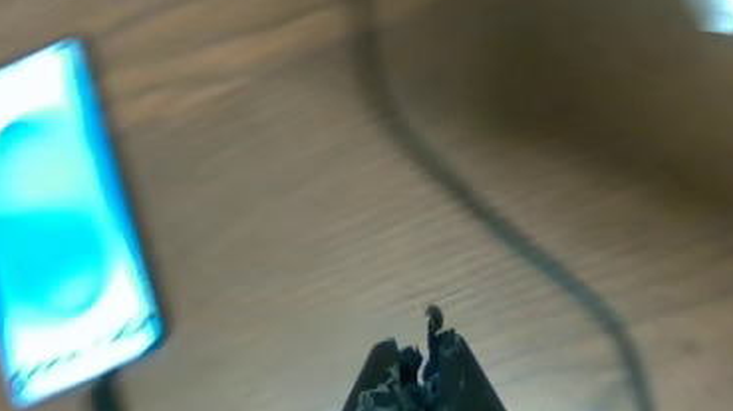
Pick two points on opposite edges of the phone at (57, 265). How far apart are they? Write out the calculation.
True size ≈ 15.8 cm
Endpoints: (2, 67), (90, 379)
Apparent size = √((90 − 2)² + (379 − 67)²) = 324 px
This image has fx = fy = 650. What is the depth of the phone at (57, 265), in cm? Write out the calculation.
Depth = focal length × true size / apparent size = 650 × 15.8 / 324 = 31.7 cm
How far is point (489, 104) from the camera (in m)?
0.287
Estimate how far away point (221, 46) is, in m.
0.310
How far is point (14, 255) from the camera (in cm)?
29.7
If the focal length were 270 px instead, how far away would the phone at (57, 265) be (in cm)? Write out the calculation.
Depth = focal length × true size / apparent size = 270 × 15.8 / 324 = 13.2 cm
